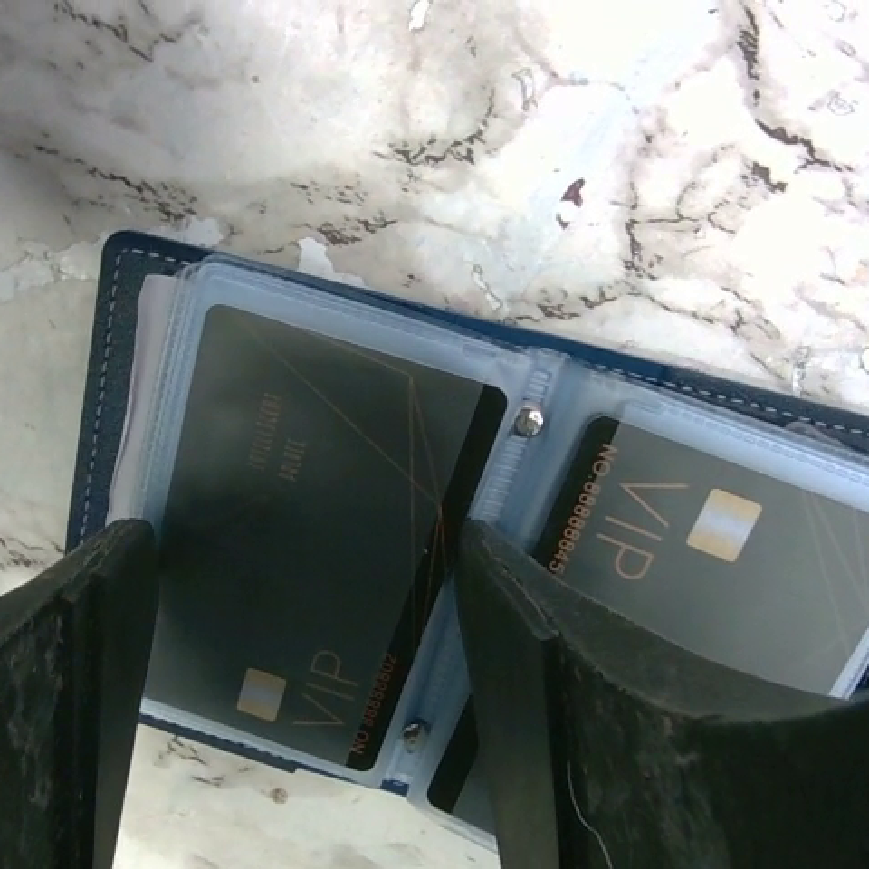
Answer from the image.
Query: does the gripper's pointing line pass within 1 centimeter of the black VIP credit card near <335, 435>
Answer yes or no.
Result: no
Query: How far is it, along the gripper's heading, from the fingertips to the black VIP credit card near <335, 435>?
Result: Around 6 millimeters to go.
